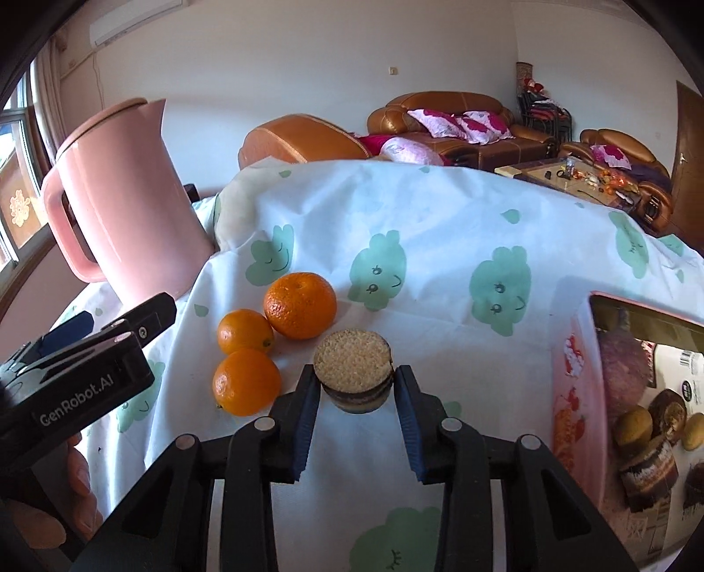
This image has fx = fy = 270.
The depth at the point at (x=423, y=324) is 170 millimetres.
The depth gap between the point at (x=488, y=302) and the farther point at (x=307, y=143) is 766 millimetres.
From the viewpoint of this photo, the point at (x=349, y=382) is 101 millimetres away.
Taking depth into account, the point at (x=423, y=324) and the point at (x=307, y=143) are 1030 millimetres apart.
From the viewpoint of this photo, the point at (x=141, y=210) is 182 millimetres away.
